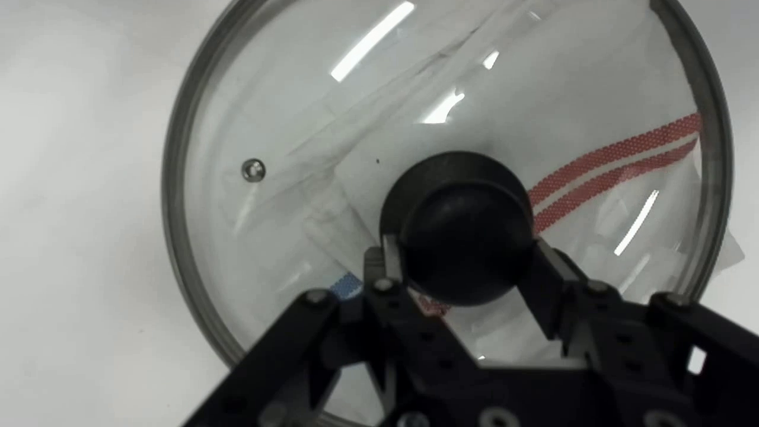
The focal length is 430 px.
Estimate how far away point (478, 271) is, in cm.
15.8
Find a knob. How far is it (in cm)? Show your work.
Pixel: (465, 238)
Edge pixels: (424, 160), (499, 297)
Size in the image = sqrt((499 - 424)**2 + (297 - 160)**2) = 156 px
Physical size ~ 6.2 cm
Distance = focal length * physical size / size in the image = 430 * 6.2 / 156 = 17.1 cm
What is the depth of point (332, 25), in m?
0.207
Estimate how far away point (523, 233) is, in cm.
15.7
